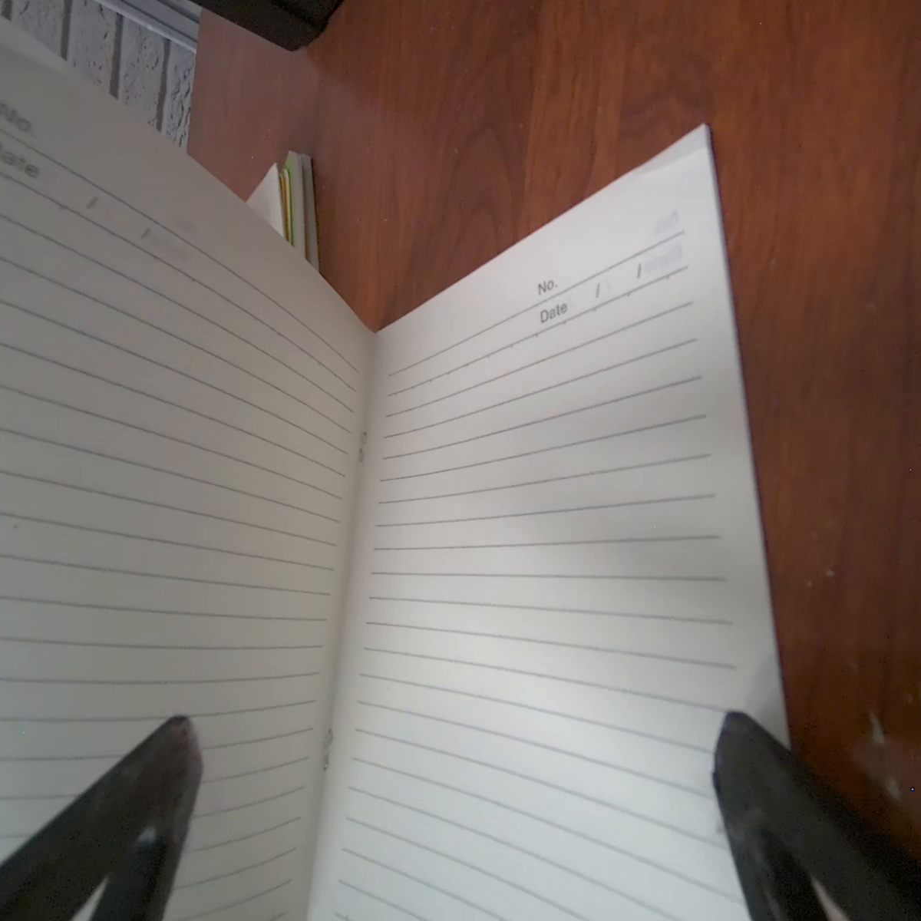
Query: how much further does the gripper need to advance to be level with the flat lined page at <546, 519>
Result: 2 in
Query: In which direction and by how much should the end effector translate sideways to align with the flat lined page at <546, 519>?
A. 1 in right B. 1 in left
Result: A
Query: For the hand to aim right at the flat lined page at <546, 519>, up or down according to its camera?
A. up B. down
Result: A
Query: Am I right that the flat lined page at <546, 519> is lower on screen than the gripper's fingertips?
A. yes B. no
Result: B
